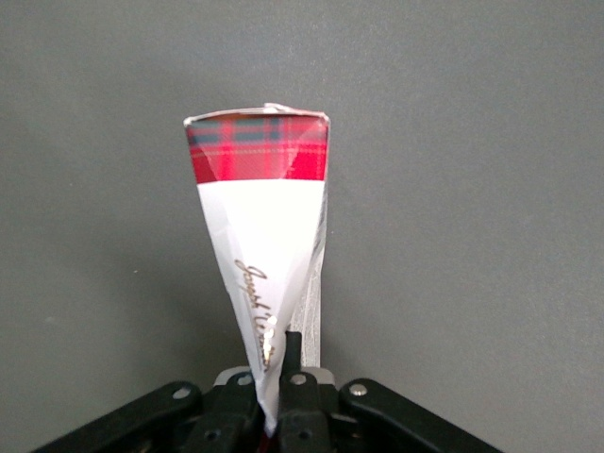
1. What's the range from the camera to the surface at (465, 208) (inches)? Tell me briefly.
From the lens, the surface at (465, 208) is about 8.5in away.
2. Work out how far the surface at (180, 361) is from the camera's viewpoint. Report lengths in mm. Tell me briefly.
In camera coordinates, the surface at (180, 361) has a depth of 228mm.
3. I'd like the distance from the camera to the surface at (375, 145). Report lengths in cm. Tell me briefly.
The surface at (375, 145) has a depth from the camera of 21.1cm.
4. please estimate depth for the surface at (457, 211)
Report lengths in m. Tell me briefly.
The range from the camera to the surface at (457, 211) is 0.217m.
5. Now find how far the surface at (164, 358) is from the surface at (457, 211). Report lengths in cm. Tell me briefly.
Going straight from the surface at (457, 211) to the surface at (164, 358) covers 20.0cm.
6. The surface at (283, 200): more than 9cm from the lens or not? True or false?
True.
